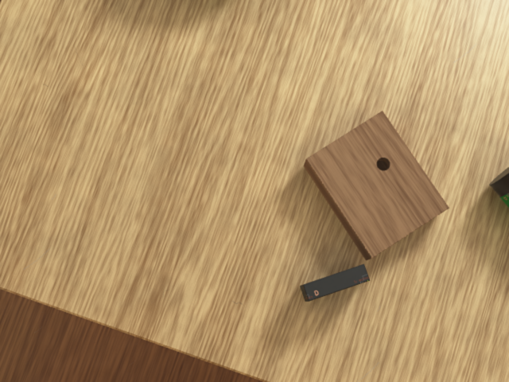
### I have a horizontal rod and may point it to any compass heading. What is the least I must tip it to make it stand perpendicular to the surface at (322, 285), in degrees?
90

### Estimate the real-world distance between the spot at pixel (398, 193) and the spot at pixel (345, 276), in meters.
0.093

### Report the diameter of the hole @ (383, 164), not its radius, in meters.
0.013

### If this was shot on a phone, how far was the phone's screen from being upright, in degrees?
81

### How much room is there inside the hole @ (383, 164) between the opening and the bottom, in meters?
0.015

